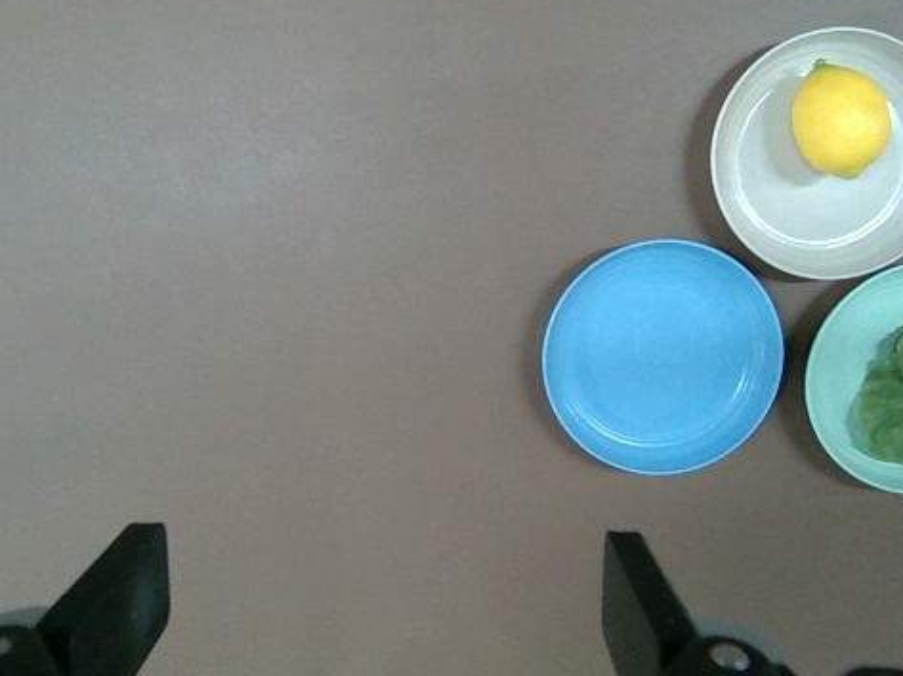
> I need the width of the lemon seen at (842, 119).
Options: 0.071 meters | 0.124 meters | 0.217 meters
0.071 meters
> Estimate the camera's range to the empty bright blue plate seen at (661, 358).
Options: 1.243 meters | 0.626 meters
0.626 meters
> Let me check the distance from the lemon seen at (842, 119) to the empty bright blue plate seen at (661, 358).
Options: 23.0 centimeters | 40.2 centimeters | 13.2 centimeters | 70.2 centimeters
23.0 centimeters
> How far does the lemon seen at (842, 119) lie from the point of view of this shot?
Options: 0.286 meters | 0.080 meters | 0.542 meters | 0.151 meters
0.542 meters
